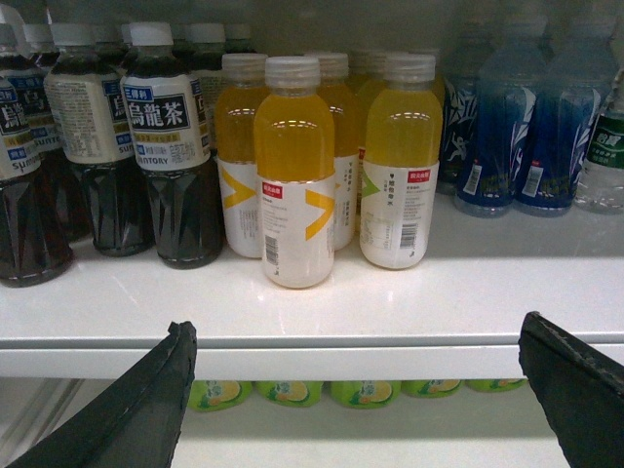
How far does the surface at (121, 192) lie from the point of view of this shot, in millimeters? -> 360
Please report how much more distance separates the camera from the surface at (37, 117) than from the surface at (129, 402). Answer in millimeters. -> 268
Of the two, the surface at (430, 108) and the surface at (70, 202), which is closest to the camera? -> surface at (430, 108)
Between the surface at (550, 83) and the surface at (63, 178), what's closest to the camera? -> surface at (63, 178)
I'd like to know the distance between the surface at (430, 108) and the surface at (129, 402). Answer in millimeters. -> 302
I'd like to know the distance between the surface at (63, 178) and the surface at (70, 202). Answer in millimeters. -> 27
